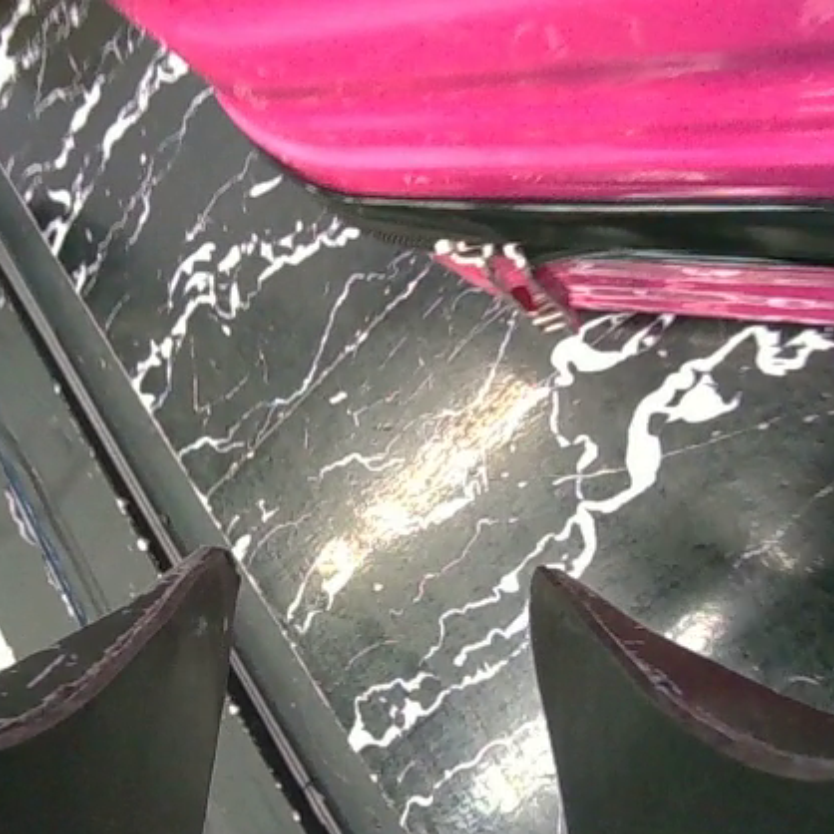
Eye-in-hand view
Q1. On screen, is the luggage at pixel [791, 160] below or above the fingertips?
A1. above

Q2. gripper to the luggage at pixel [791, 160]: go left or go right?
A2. right

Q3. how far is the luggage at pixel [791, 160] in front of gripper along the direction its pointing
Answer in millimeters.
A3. 43 millimeters

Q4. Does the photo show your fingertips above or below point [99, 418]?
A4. below

